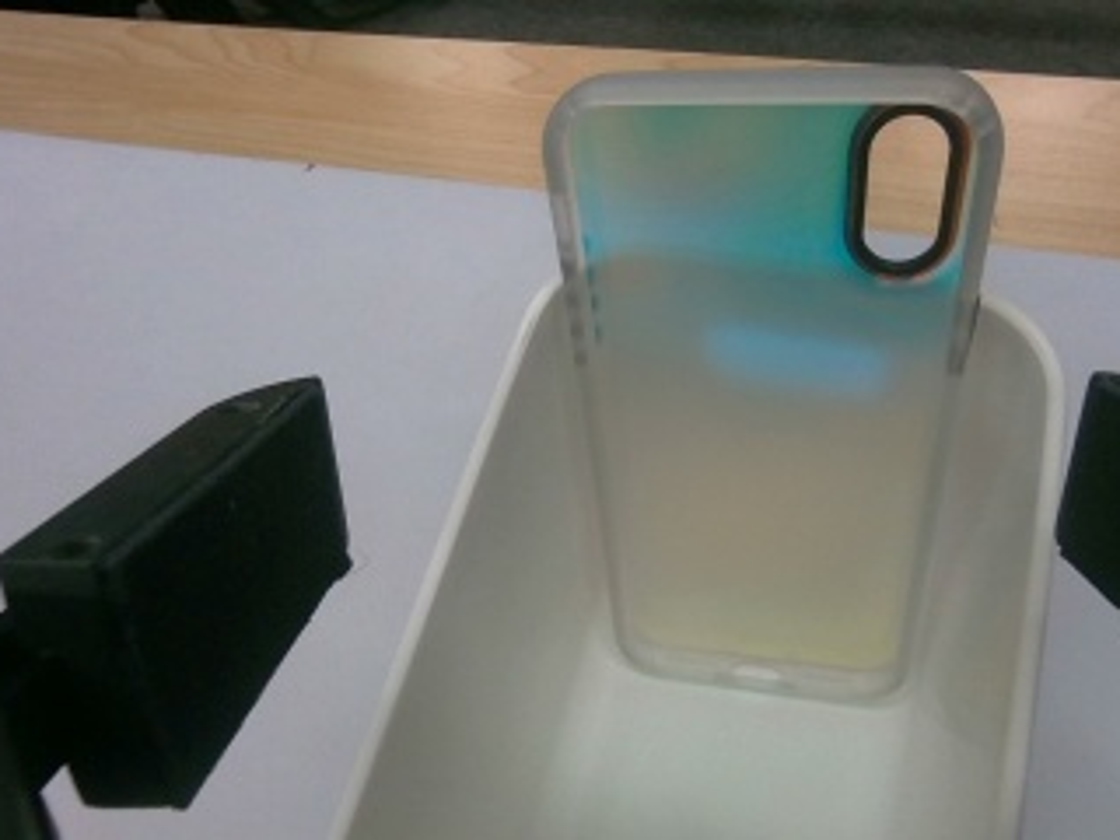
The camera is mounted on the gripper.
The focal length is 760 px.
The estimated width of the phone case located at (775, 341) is 70 millimetres.
